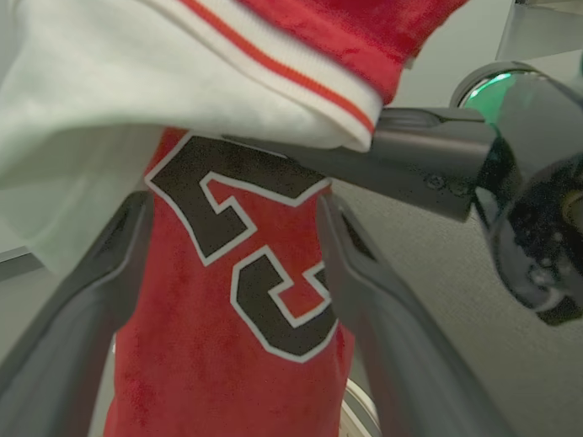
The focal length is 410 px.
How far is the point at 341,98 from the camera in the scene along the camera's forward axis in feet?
0.34

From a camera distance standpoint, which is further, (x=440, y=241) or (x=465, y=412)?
(x=440, y=241)

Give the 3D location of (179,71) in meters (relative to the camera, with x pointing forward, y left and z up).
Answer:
(0.090, 0.025, 0.034)

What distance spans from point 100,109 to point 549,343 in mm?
469

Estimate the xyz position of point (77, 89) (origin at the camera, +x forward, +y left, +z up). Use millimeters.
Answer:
(84, 47, 29)

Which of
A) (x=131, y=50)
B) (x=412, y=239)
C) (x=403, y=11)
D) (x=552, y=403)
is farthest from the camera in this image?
(x=412, y=239)

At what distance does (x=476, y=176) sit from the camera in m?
0.11

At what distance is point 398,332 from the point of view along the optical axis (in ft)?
0.25

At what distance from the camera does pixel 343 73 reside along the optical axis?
10.5cm

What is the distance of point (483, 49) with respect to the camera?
133.0cm

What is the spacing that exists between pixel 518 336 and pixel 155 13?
1.538 feet

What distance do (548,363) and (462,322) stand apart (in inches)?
3.27

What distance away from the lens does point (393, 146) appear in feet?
0.38

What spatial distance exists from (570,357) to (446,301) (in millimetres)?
119

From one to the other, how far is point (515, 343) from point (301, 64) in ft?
1.46

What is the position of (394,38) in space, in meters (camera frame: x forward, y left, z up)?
(0.109, -0.027, 0.047)

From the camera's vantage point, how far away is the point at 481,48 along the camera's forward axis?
1.32m

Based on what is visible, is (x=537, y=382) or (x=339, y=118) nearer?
(x=339, y=118)

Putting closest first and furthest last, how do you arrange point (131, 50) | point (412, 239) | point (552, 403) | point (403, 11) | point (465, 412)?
point (465, 412) < point (131, 50) < point (403, 11) < point (552, 403) < point (412, 239)

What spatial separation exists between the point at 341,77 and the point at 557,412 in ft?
1.54

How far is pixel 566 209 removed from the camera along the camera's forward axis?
0.10 metres

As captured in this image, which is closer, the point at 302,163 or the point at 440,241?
the point at 302,163

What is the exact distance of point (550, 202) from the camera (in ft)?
0.34
